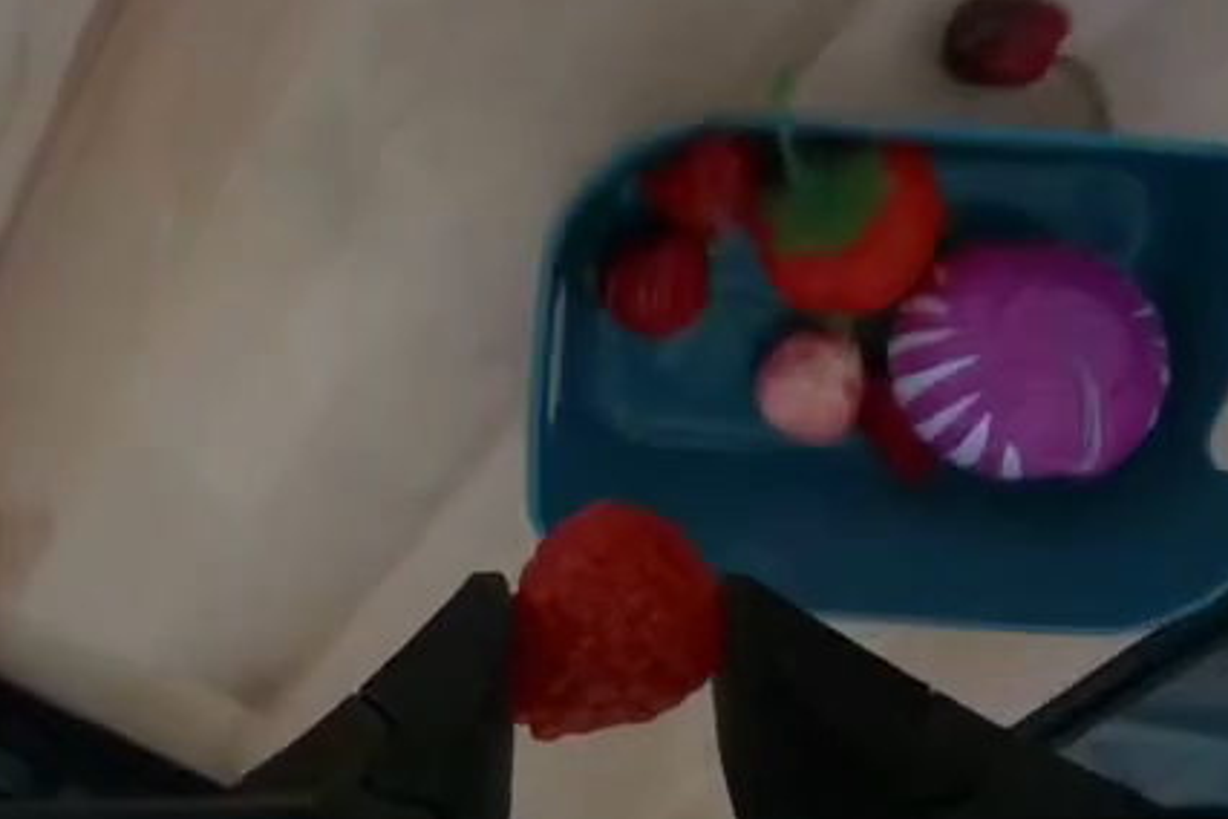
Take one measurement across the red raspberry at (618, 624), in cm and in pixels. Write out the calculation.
Actual span ≈ 2.4 cm
Edges: (618, 506), (618, 722)
Span in the image = 722 - 506 = 216 px
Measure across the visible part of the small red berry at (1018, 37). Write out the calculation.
Actual span ≈ 2.3 cm
Edges: (944, 37), (1065, 37)
Span in the image = 1065 - 944 = 121 px
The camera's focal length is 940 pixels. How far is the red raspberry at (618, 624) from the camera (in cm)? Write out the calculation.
Distance from the camera = focal length × actual span / span in the image = 940 × 2.4 / 216 = 10.4 cm
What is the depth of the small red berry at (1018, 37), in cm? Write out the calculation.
Distance from the camera = focal length × actual span / span in the image = 940 × 2.3 / 121 = 17.9 cm
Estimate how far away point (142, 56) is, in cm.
21.6
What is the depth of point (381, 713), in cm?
7.1
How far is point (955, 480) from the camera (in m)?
0.240
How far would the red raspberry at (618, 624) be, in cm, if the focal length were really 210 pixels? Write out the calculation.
Distance from the camera = focal length × actual span / span in the image = 210 × 2.4 / 216 = 2.3 cm
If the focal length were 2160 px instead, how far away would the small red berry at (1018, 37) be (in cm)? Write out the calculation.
Distance from the camera = focal length × actual span / span in the image = 2160 × 2.3 / 121 = 41.1 cm
